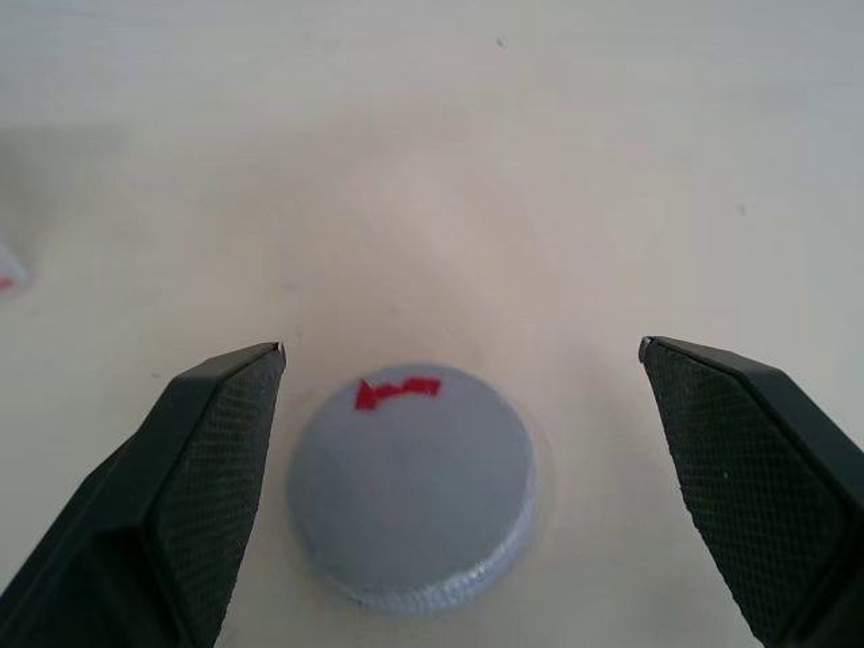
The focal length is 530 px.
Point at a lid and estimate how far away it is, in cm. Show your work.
Position in the image: (412, 486)
Opposite edges: (286, 487), (535, 487)
Size in pixels = 535 - 286 = 249 px
Actual size: about 4.7 cm
Distance from the camera = focal length * actual size / size in pixels = 530 * 4.7 / 249 = 10.0 cm
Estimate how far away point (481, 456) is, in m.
0.104
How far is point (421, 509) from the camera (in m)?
0.097
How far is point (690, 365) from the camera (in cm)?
8.4
